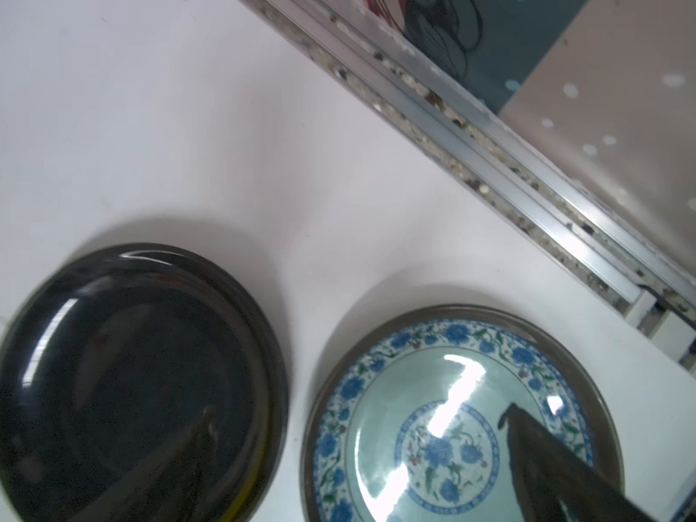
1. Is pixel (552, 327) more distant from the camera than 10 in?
No.
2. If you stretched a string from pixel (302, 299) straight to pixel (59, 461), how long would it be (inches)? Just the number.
5.9
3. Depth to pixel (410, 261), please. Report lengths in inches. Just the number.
6.3
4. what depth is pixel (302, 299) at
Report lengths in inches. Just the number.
6.4
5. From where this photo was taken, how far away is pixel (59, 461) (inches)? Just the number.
6.5
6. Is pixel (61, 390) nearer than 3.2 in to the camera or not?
No.
